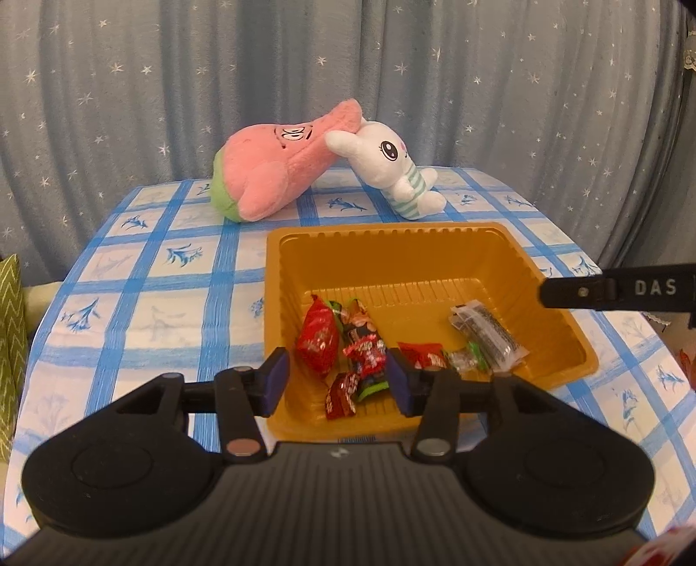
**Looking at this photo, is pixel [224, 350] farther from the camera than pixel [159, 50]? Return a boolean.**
False

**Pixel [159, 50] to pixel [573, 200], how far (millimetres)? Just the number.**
1261

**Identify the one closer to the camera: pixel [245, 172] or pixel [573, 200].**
pixel [245, 172]

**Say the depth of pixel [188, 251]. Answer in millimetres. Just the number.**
400

